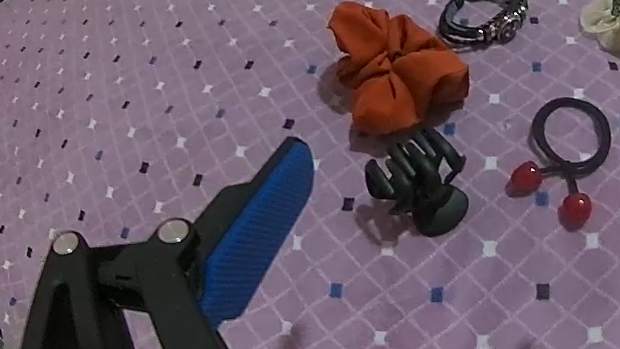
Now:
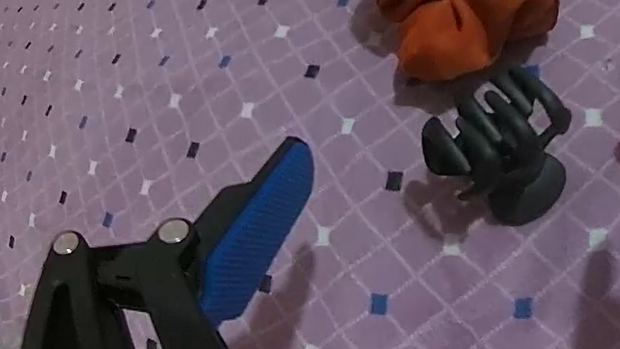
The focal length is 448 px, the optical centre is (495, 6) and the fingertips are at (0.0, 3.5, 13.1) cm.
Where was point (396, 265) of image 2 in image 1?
[349, 262]
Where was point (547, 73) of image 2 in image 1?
[461, 129]
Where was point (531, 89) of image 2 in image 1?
[437, 146]
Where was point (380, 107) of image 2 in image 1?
[339, 151]
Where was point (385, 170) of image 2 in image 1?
[342, 196]
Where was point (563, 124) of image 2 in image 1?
[459, 170]
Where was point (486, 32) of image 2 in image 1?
[413, 100]
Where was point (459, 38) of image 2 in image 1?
[394, 105]
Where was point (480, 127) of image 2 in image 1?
[402, 166]
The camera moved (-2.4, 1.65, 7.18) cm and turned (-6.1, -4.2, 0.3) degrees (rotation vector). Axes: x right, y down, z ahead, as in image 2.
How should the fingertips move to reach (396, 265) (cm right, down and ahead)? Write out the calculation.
In image 1: (349, 262)
Lens distortion: too large to triangulate
Depth by eye: about 14.1 cm
Right of the camera: about -3.6 cm
Down from the camera: about 9.5 cm
Offset = (right, down, depth) - fingertips = (-3.6, 9.5, 14.1) - (0.0, 3.5, 13.1) = (-3.6, 6.0, 1.0) cm
Is that point where the fingertips would close? no
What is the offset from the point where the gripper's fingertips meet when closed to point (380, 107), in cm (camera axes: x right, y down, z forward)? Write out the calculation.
In image 1: (339, 151)
Lens distortion: too large to triangulate
Depth by eye: about 18.9 cm
Right of the camera: about -5.1 cm
Down from the camera: about 4.5 cm
Offset = (right, down, depth) - fingertips = (-5.1, 4.5, 18.9) - (0.0, 3.5, 13.1) = (-5.1, 1.0, 5.8) cm
Is that point where the fingertips would close? no
